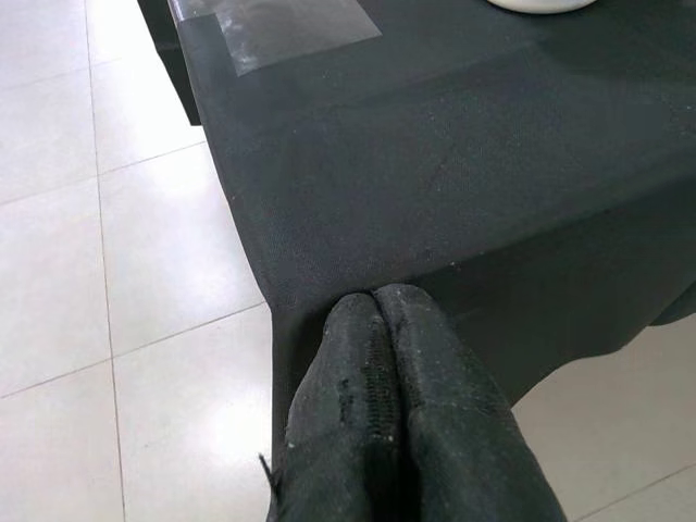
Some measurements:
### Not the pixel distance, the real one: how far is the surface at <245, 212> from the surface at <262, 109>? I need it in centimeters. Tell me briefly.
Measured point to point, the surface at <245, 212> and the surface at <262, 109> are 6.0 cm apart.

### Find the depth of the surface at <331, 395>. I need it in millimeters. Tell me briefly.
The z-distance from the camera to the surface at <331, 395> is 62 mm.

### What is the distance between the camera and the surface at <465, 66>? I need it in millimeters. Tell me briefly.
The z-distance from the camera to the surface at <465, 66> is 187 mm.

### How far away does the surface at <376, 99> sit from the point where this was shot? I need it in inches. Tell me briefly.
In this image, the depth of the surface at <376, 99> is roughly 7.0 in.

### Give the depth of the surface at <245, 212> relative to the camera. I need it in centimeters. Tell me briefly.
From the viewpoint of this photo, the surface at <245, 212> is 14.2 cm away.

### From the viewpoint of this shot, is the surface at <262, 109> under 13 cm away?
No

